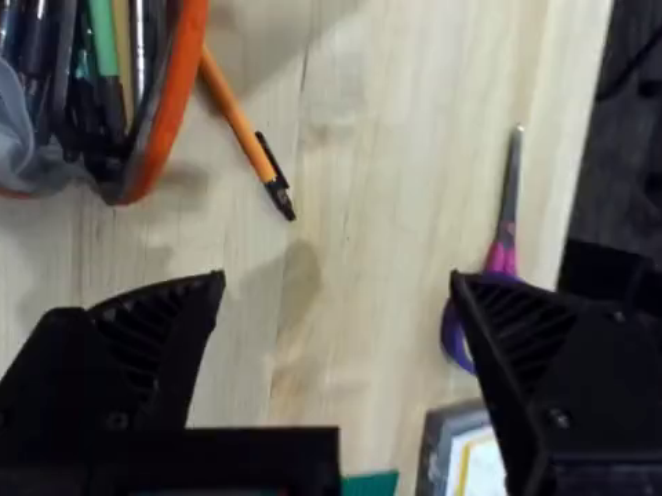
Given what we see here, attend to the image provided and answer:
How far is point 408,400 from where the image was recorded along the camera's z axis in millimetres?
457

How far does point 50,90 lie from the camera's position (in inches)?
9.49

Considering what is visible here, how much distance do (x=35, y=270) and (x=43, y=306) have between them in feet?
0.07

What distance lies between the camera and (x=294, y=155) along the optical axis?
1.149ft

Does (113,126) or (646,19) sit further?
(646,19)

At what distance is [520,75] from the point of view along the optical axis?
1.442 ft

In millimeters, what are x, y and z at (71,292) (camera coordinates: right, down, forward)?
(-154, 27, 300)

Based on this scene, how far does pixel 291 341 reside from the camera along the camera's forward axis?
38.3 cm

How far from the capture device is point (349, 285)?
1.305 feet

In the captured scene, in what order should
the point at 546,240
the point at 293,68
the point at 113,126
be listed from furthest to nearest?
the point at 546,240, the point at 293,68, the point at 113,126

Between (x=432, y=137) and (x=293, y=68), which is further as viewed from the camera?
(x=432, y=137)

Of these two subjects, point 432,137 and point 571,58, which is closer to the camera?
point 432,137

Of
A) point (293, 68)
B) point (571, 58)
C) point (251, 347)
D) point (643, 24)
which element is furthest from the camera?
point (643, 24)

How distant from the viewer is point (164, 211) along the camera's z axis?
316mm

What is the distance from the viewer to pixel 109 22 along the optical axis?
243 millimetres

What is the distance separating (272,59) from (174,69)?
0.440 ft

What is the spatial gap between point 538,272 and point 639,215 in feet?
6.45

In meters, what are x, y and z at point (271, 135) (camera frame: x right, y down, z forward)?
(-0.040, -0.076, 0.339)

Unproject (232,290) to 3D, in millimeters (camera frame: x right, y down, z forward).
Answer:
(-68, 29, 350)

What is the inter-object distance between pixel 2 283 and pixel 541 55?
44.8cm

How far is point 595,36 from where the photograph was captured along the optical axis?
47.5 centimetres

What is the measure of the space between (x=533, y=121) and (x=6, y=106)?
0.41 meters

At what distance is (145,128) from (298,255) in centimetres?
17.1
